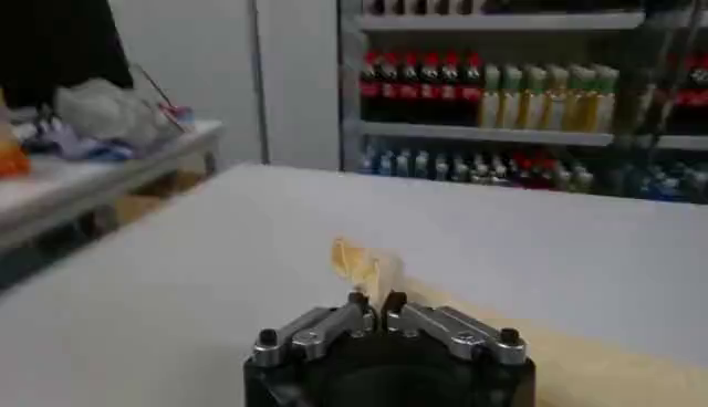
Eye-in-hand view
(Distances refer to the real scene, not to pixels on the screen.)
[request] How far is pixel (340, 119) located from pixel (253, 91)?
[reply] Close to 3.3 feet.
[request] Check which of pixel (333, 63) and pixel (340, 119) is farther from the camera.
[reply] Pixel (333, 63) is more distant.
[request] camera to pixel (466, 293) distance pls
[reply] About 1.2 feet.
